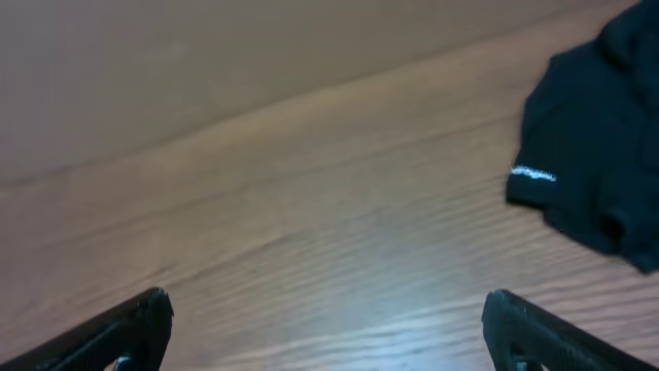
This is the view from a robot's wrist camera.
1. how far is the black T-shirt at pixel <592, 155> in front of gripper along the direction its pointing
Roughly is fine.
Approximately 10 inches
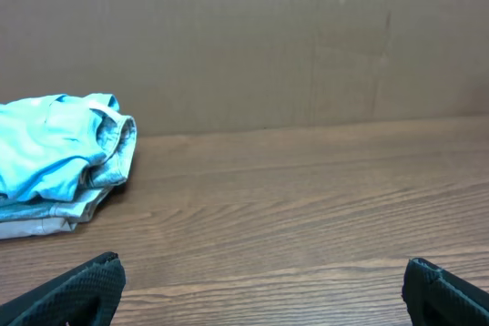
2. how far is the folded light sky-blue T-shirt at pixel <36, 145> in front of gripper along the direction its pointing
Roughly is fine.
Approximately 10 inches
